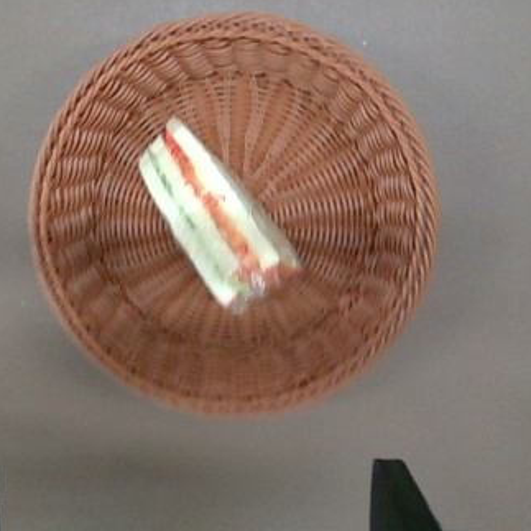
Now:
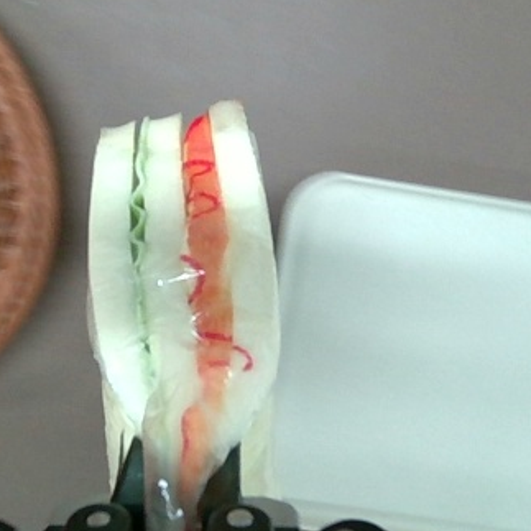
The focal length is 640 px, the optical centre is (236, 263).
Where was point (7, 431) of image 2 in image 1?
[366, 415]
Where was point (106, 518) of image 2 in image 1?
on the gripper
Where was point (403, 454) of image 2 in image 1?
out of view
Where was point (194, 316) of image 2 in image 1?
out of view
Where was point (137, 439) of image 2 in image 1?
on the gripper
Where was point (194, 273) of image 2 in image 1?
out of view
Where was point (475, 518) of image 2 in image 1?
out of view
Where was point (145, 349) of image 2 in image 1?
out of view
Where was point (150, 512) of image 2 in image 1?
on the gripper
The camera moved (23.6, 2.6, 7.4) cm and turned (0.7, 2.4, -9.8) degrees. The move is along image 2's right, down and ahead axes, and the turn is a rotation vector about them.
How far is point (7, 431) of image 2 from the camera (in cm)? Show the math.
Match in image 1: (366, 415)
Lens distortion: small
With the camera's turn undone = (366, 415) rotated by (-0.7, -2.4, 9.8) degrees = (311, 440)
Shift in x = 311 − 7 = 304 px
Pixels from centre = 311 − 236 = 75 px
Depth = (focal length × move right − pixels from centre × move ahead) / shift = (640 × 23.6 − 75 × 7.4) / 304 = (15104 − 555) / 304 = 14549 / 304 = 47.9 cm
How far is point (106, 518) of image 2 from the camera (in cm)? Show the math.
Match in image 1: it moves with the camera, so can't triangulate
Estimated depth ≈ 11.6 cm
